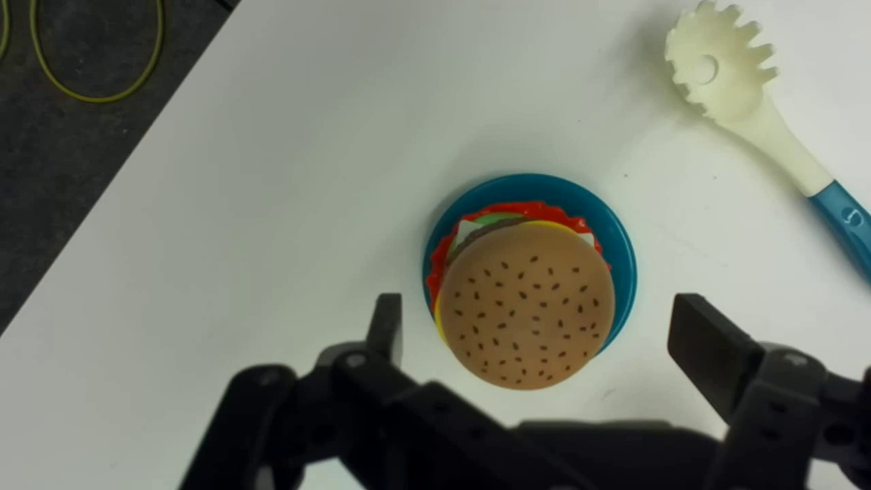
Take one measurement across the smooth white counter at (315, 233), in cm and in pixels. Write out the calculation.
Physical size ≈ 37.8 cm
Edge pixels: (57, 259), (790, 188)
Size in pixels = √((790 - 57)² + (259 - 188)²) = 736 px
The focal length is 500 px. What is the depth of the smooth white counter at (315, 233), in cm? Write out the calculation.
Distance = focal length × physical size / size in pixels = 500 × 37.8 / 736 = 25.7 cm
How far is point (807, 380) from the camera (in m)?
0.11
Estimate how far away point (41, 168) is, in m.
1.17
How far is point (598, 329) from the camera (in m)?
0.19
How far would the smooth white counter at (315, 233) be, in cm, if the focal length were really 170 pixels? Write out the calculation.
Distance = focal length × physical size / size in pixels = 170 × 37.8 / 736 = 8.7 cm
